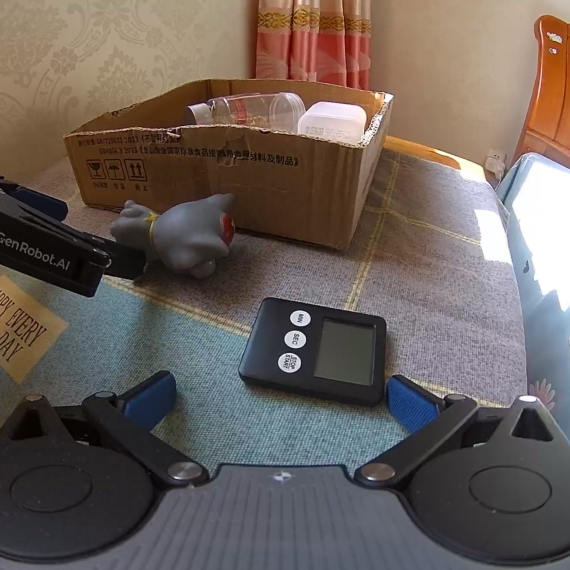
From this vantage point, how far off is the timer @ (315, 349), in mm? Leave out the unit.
159
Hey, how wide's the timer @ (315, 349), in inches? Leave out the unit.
2.7
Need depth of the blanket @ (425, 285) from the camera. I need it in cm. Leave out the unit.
20.3
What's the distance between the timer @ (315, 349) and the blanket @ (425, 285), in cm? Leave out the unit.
9.7
